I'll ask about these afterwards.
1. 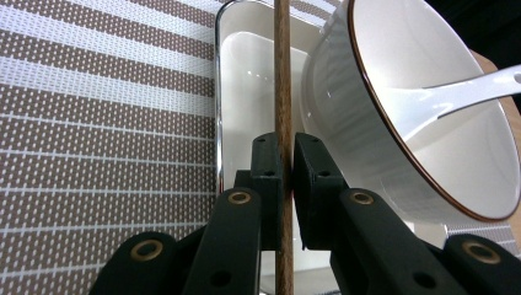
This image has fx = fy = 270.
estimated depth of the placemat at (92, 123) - 10.3cm
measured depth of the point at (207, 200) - 11.5cm
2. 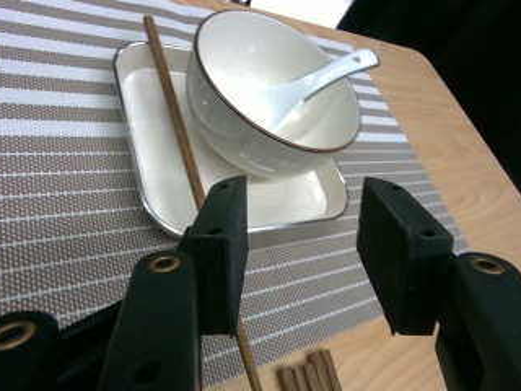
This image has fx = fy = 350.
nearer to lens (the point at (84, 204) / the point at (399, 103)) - the point at (84, 204)
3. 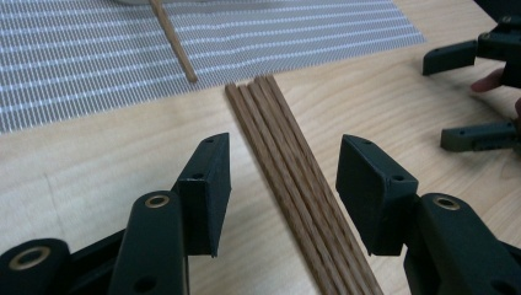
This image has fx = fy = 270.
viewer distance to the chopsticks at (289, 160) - 15.7cm
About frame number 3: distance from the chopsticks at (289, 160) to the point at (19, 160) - 13.2cm
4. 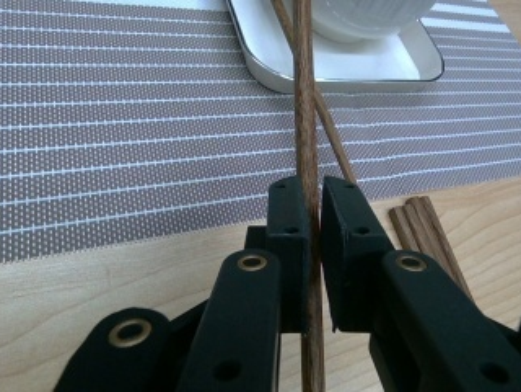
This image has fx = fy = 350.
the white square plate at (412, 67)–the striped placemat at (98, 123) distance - 21.9cm
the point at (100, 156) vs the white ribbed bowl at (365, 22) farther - the white ribbed bowl at (365, 22)
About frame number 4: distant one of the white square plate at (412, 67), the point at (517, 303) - the white square plate at (412, 67)
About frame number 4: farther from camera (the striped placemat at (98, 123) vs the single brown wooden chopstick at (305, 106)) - the striped placemat
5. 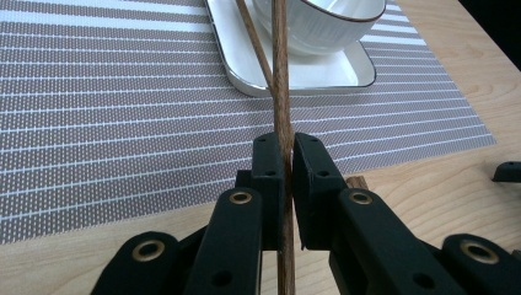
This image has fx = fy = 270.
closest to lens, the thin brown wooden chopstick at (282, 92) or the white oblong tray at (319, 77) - the thin brown wooden chopstick
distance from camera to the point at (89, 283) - 12.9cm
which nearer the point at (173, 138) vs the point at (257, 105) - the point at (173, 138)
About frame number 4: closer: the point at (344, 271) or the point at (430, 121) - the point at (344, 271)
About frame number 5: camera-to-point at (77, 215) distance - 14.1cm
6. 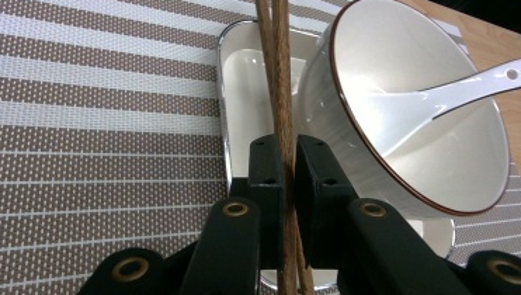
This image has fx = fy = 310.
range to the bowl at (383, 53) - 18.2cm
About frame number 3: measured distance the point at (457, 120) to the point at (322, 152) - 15.0cm
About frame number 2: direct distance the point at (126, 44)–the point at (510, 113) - 126.9cm
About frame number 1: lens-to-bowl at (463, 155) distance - 14.7cm
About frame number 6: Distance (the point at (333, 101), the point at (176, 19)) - 11.3cm
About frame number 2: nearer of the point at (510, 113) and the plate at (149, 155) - the plate at (149, 155)
